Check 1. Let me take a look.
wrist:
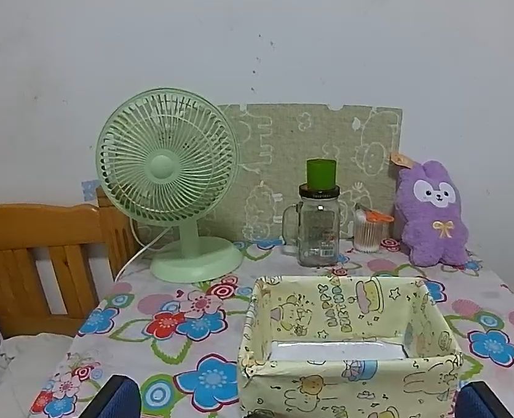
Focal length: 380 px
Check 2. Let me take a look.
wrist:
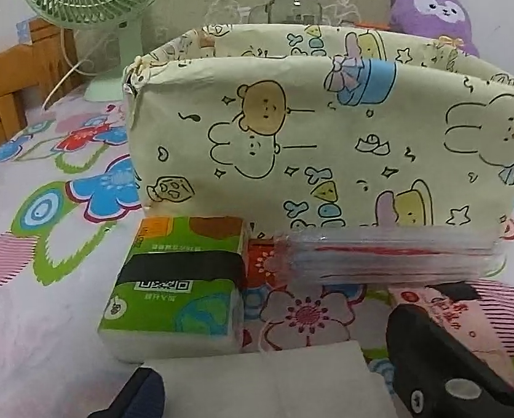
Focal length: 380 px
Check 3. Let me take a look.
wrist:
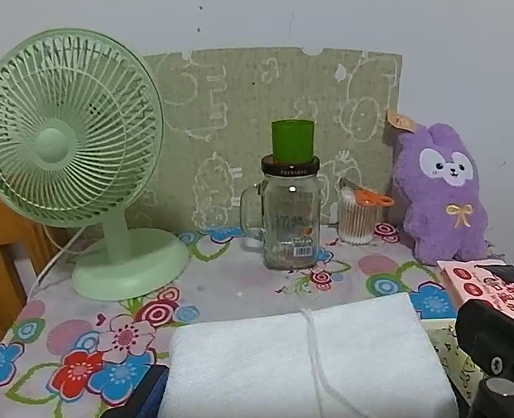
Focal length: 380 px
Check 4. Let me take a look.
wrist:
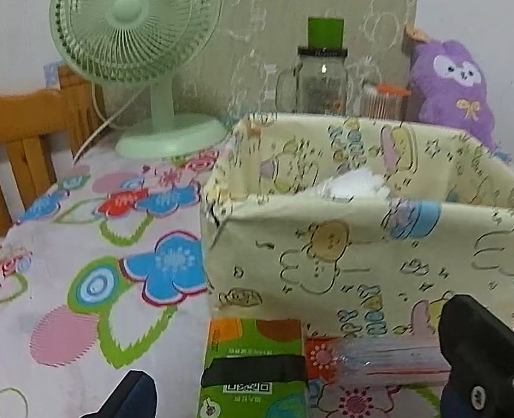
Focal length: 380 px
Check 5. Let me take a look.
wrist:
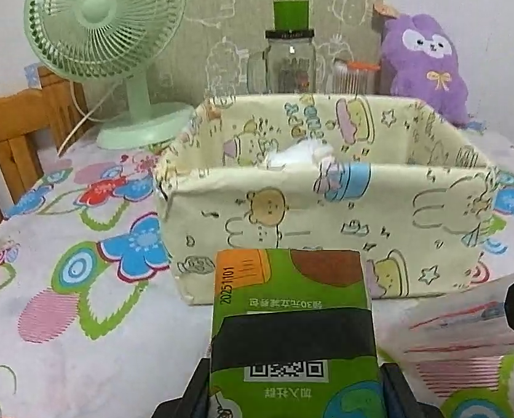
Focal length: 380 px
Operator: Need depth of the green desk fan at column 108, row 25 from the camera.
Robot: 0.401 m
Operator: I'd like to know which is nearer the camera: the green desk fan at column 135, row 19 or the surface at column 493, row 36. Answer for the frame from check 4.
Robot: The green desk fan at column 135, row 19
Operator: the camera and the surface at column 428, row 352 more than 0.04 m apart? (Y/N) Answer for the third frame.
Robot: Y
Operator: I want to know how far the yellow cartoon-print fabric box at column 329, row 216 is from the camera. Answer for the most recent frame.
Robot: 0.201 m
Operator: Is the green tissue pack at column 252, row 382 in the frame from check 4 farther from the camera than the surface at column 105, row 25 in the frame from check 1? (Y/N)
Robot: N
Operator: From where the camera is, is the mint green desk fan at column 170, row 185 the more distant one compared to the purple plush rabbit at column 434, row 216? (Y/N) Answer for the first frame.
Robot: N
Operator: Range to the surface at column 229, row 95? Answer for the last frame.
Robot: 0.684 m
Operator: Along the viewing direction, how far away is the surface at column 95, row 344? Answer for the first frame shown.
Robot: 0.469 m
